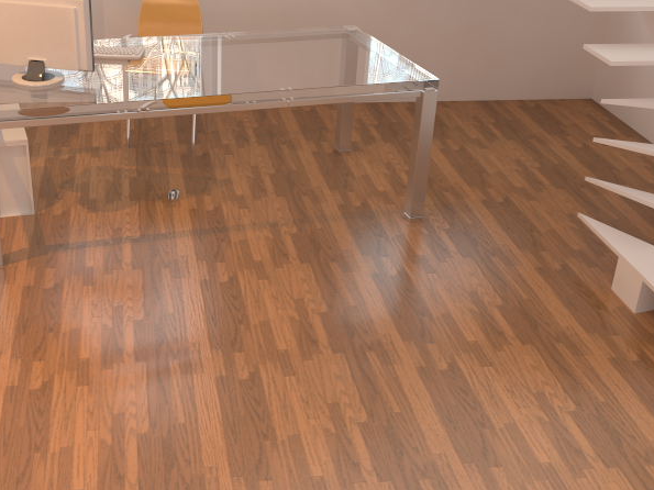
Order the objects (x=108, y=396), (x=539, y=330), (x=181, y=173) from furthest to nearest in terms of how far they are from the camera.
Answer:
1. (x=181, y=173)
2. (x=539, y=330)
3. (x=108, y=396)

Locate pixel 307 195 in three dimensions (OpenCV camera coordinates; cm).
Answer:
(-11, -27, 541)

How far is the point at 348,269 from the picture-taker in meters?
4.63

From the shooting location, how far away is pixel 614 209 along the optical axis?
5.46 meters

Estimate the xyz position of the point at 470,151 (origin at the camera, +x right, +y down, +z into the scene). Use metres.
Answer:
(0.88, -0.58, 6.16)

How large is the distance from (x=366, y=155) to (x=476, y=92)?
1438 millimetres

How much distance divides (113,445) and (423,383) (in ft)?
4.02

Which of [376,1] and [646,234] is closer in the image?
[646,234]

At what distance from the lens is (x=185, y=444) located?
3.36 m

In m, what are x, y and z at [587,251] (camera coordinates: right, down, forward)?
(1.28, 0.03, 4.97)

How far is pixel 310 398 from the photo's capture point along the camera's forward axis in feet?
12.0

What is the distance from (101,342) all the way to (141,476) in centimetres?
88

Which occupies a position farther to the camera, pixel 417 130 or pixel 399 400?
pixel 417 130

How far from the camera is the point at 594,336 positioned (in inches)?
166

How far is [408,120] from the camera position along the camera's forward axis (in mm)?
6634

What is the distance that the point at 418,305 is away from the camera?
14.3 ft

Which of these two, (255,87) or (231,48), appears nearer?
(255,87)

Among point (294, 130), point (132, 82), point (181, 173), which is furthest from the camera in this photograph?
point (294, 130)

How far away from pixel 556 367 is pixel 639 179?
7.43 ft

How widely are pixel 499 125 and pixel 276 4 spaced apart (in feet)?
5.50

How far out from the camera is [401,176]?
226 inches

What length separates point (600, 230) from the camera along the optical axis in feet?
15.6

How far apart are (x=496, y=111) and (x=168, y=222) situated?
2848mm
